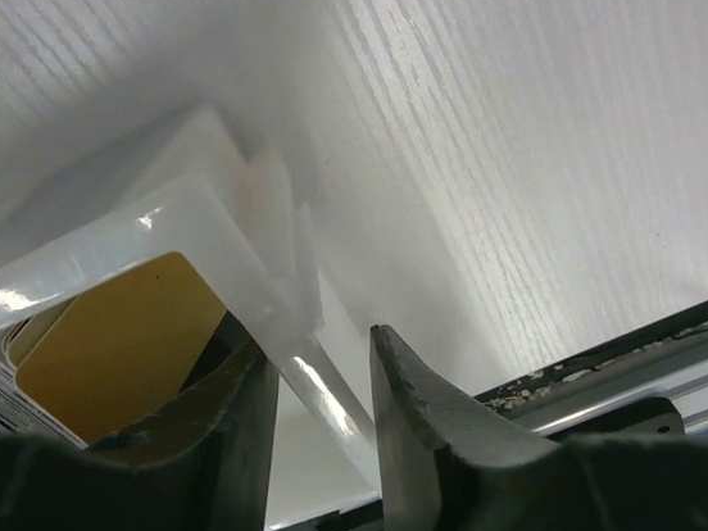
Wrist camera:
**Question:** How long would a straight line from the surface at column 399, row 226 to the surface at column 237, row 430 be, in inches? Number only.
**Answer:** 5.0

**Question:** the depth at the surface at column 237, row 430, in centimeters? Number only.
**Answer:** 7.8

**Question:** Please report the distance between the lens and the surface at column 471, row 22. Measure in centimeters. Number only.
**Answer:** 15.8

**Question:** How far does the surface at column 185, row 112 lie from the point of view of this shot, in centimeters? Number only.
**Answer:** 15.9

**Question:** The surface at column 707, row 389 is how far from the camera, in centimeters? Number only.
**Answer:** 27.8

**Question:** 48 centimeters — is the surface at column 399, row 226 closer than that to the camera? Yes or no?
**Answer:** Yes.

